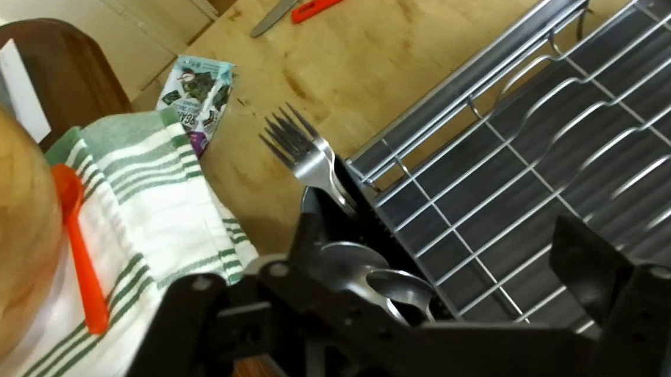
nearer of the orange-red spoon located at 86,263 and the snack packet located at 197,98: orange-red spoon
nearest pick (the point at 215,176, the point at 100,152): point at 100,152
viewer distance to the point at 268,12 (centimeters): 60.7
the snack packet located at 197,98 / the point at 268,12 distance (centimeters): 16.3
